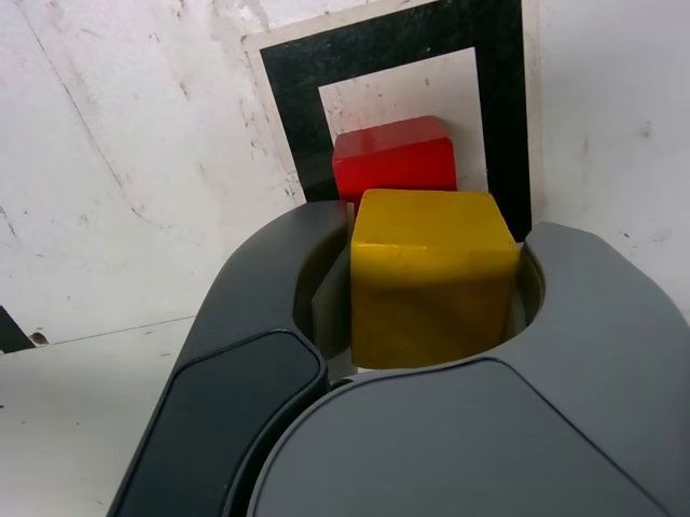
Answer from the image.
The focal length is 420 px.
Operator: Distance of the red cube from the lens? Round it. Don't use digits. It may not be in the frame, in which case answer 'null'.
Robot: Six inches.
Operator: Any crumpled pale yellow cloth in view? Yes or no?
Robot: No.
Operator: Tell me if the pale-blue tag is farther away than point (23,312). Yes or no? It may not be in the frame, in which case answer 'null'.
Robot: null
